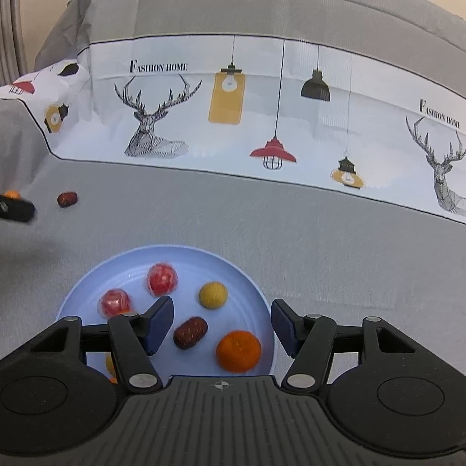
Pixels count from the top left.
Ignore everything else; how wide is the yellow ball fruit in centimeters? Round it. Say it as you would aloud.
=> Three centimetres.
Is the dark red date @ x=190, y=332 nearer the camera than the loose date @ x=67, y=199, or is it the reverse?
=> The dark red date.
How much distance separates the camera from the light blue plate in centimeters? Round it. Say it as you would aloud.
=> Twenty-eight centimetres.
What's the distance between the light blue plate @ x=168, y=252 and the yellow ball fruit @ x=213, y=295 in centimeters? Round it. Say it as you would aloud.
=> Seven centimetres.
